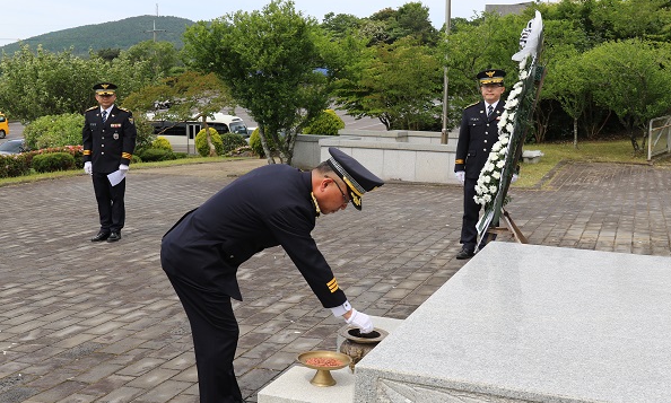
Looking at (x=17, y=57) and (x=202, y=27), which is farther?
(x=17, y=57)

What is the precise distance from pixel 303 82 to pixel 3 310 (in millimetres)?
11992

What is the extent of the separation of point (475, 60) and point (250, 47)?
7.09 metres

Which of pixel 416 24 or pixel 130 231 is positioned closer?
pixel 130 231

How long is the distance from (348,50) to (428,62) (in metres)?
2.44

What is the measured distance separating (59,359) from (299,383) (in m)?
2.31

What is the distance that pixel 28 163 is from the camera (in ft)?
64.3

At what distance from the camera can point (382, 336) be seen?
12.9 feet

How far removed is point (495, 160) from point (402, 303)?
7.22ft

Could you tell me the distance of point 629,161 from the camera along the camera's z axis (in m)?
21.0

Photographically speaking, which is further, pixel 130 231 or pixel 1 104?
pixel 1 104

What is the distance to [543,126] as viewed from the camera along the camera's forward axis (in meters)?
28.1

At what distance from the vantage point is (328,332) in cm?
584

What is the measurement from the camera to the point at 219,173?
63.9ft

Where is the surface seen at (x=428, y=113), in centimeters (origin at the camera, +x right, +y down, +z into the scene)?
(292, -277, 2493)

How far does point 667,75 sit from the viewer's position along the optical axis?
68.9ft

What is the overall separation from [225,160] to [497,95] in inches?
641

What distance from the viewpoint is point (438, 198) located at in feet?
46.2

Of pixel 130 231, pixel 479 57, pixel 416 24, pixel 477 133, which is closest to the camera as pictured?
pixel 477 133

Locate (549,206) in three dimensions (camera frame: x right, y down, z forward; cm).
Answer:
(345, 7, 1285)

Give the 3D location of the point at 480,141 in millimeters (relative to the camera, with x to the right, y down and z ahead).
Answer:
(1586, -654, 8692)

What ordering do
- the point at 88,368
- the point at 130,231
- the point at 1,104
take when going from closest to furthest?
the point at 88,368, the point at 130,231, the point at 1,104

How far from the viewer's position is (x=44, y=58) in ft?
110
